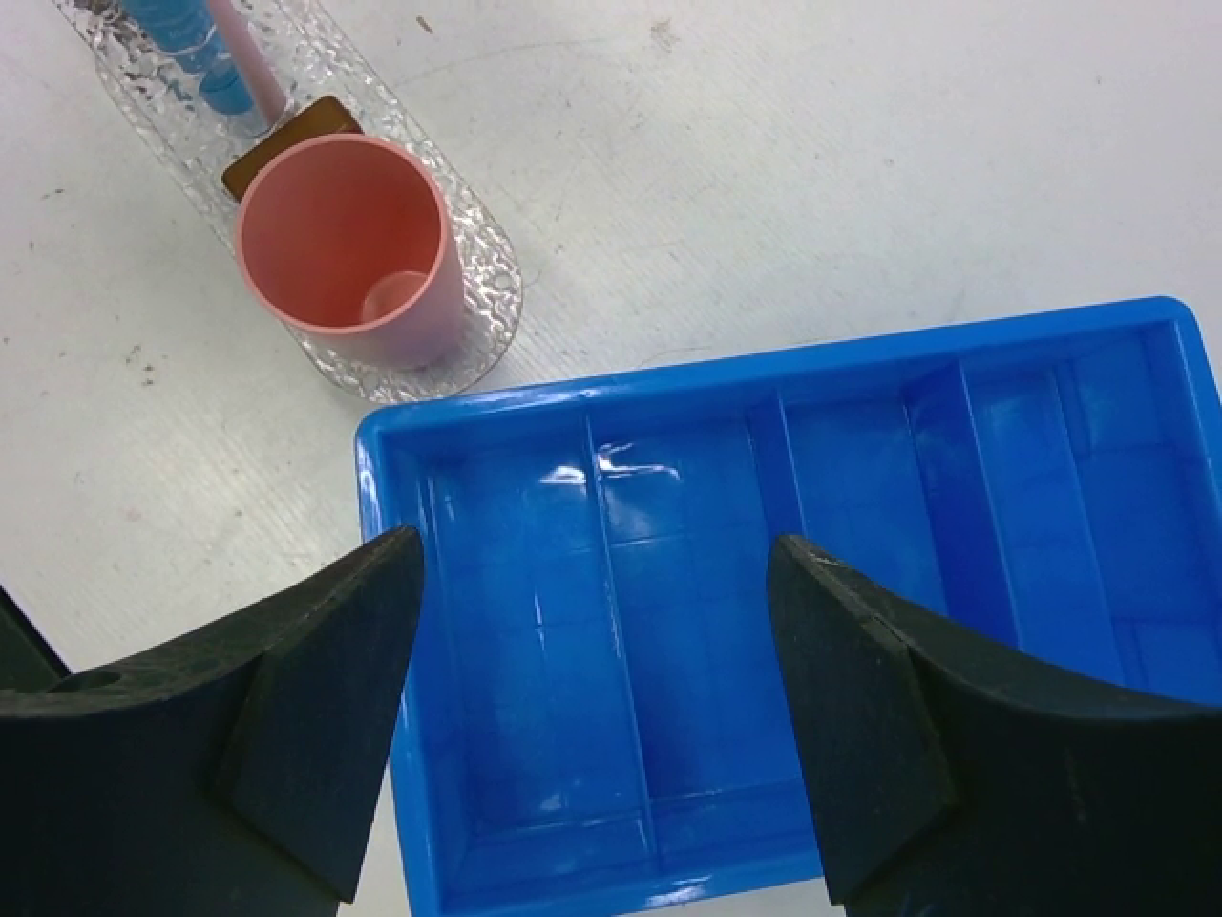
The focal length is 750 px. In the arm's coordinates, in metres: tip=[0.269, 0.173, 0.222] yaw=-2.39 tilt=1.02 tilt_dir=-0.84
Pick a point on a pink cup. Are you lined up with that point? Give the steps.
Pink cup: pixel (346, 239)
Going straight down, the gripper lands at: (584, 562)
Gap right in the picture: about -0.108 m
Gap up in the picture: about 0.141 m
Picture right, in the arm's axes = (cos(yaw), sin(yaw)) = (cos(-2.39), sin(-2.39)) = (-0.731, -0.683)
Picture up, in the arm's axes = (-sin(yaw), cos(yaw)) = (0.683, -0.731)
Move = gap right * picture right + gap up * picture up = -0.108 * (-0.731, -0.683) + 0.141 * (0.683, -0.731) = (0.175, -0.029) m
Goal = tip + move = (0.269, 0.173) + (0.175, -0.029) = (0.444, 0.144) m
Distance to move = sqrt(0.175^2 + (-0.029)^2) = 0.177 m
Lined up (within 0.02 m)? 0.177 >= 0.02, so no
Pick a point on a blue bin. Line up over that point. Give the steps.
Blue bin: pixel (1016, 469)
Going straight down, the gripper lands at: (584, 562)
Gap right in the picture: about 0.219 m
Gap up in the picture: about 0.047 m
Picture right, in the arm's axes = (cos(yaw), sin(yaw)) = (cos(-2.39), sin(-2.39)) = (-0.731, -0.683)
Picture up, in the arm's axes = (-sin(yaw), cos(yaw)) = (0.683, -0.731)
Move = gap right * picture right + gap up * picture up = 0.219 * (-0.731, -0.683) + 0.047 * (0.683, -0.731) = (-0.128, -0.184) m
Goal = tip + move = (0.269, 0.173) + (-0.128, -0.184) = (0.141, -0.011) m
Distance to move = sqrt((-0.128)^2 + (-0.184)^2) = 0.224 m
Lined up before moving (within 0.02 m)? 0.224 >= 0.02, so no
